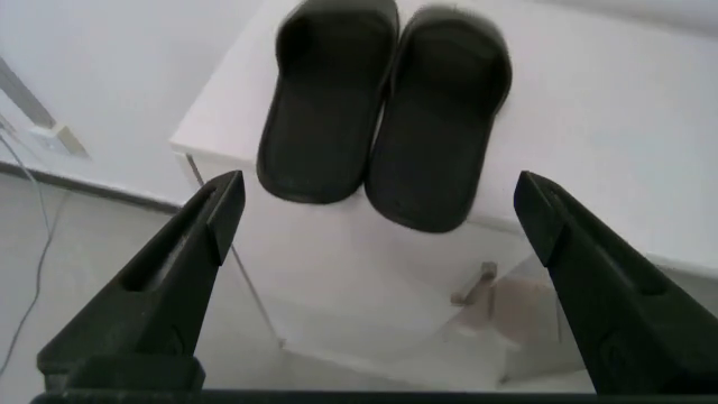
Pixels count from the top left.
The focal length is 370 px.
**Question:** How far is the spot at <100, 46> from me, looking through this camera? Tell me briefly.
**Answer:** Roughly 61.4cm.

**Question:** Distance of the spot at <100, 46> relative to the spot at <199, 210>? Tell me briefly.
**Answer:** I'd say 68.7cm.

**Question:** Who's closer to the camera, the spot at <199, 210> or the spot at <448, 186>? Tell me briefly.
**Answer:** The spot at <199, 210> is closer to the camera.

